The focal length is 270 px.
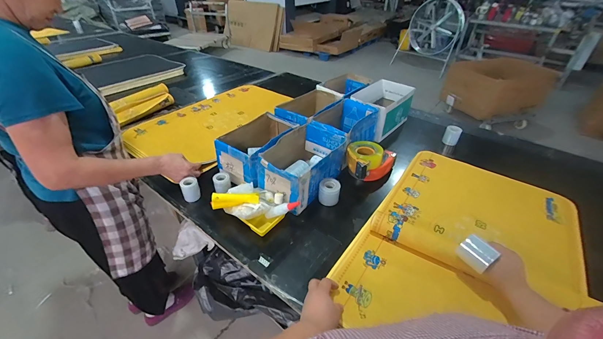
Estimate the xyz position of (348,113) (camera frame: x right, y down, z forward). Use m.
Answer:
(0.207, -0.247, 1.189)

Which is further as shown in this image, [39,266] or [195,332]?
[39,266]

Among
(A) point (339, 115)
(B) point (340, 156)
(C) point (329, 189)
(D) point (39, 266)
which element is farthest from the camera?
(D) point (39, 266)

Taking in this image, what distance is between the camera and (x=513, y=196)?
2.962 feet

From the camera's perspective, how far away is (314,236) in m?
0.77

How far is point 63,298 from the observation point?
1.48 metres

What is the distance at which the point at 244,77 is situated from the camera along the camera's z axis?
6.442 feet

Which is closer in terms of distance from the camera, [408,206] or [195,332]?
[408,206]

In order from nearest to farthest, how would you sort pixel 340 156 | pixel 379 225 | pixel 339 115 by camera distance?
pixel 379 225
pixel 340 156
pixel 339 115

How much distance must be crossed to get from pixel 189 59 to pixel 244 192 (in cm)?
203.0

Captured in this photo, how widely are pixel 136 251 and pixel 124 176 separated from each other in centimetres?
37.3

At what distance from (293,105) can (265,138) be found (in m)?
0.29

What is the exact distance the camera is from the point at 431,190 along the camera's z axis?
3.046ft

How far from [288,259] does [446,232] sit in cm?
46.0

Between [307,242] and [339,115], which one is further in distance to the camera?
[339,115]

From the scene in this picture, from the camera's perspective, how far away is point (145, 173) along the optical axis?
31.40 inches

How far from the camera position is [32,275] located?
5.259 ft

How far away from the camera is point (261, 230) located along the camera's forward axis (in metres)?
0.75

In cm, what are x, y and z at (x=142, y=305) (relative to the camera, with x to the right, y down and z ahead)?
(-73.3, 62.7, 123.4)

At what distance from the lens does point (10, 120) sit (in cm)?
58.7

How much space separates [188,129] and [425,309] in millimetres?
1180

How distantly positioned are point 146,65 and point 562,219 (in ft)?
8.51

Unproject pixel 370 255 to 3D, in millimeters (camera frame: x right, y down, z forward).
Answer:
(181, 226, 700)
